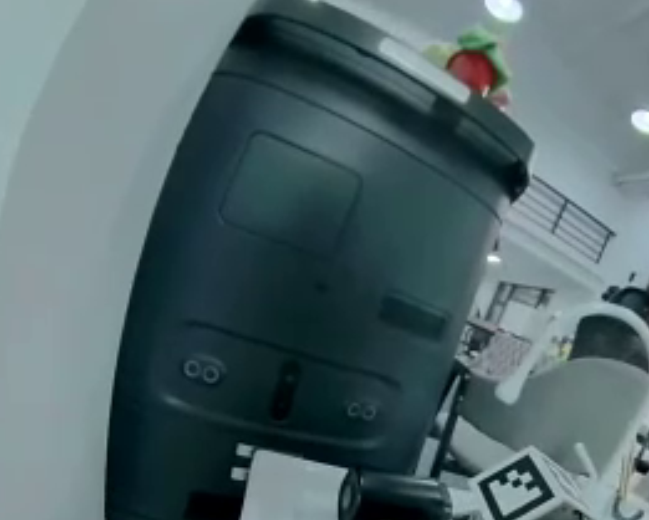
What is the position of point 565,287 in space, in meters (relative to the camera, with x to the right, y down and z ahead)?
(4.171, 0.284, 5.777)

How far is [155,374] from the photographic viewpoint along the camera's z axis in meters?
0.530

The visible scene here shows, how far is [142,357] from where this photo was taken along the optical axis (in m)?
0.529

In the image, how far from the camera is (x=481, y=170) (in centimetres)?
57.7

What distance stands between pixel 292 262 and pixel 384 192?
0.160m

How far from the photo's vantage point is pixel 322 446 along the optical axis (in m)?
0.561

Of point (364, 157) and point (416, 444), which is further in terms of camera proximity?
point (416, 444)

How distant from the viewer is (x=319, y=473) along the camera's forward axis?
0.433m

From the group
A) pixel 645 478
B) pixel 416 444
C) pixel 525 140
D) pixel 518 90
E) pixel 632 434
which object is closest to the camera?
pixel 632 434

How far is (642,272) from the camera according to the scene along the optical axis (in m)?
5.042

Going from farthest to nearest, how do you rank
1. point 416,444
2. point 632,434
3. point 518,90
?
1. point 518,90
2. point 416,444
3. point 632,434

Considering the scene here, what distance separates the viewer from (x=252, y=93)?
535mm

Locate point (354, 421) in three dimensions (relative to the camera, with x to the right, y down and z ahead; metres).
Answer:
(0.036, 0.252, 0.569)

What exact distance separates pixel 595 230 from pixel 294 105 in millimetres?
6934

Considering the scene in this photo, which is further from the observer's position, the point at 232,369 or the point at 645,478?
the point at 645,478

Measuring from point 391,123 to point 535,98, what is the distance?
21.095 feet

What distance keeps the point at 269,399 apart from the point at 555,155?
21.863 ft

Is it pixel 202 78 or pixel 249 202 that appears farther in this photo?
pixel 249 202

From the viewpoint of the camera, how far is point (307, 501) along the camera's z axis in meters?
0.379

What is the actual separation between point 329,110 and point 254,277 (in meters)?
0.242

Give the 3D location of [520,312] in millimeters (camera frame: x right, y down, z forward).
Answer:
(3285, 774, 5814)

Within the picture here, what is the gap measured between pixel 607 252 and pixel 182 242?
7147mm

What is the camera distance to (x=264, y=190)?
0.539m
